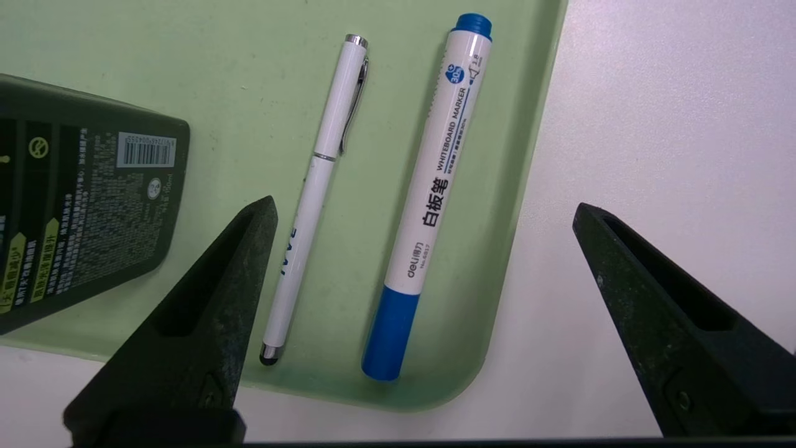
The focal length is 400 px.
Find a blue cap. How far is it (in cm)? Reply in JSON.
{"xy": [392, 333], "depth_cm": 15.8}
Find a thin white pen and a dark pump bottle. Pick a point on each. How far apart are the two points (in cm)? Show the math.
Thin white pen: at (324, 168), depth ~ 15.5 cm
Dark pump bottle: at (80, 206), depth ~ 11.0 cm
Offset across the image ~ 6.2 cm
Depth offset = 15.5 - 11.0 = 4.5 cm
Total distance = sqrt(offset across the image**2 + depth offset**2) = sqrt(6.2**2 + 4.5**2) = 7.7 cm
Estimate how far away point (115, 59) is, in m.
0.157
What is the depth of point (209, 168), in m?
0.163
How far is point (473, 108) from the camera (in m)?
0.149
